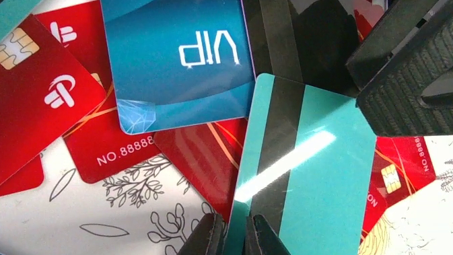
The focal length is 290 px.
[request] Suppose the red card at pixel column 31, row 93 gets bumped rightward in the photo. Does that move it toward the centre?
[reply] Yes.
[request] Setting something down next to the blue VIP card at pixel column 179, row 48 but not between the blue VIP card at pixel column 179, row 48 and the red card at pixel column 31, row 93, which side of the blue VIP card at pixel column 179, row 48 should it go, right or left?
[reply] Right.
[request] In standard image coordinates, where y grows downward, which of the blue VIP card at pixel column 179, row 48 or the red card at pixel column 31, row 93 has the smaller y value?
[reply] The blue VIP card.
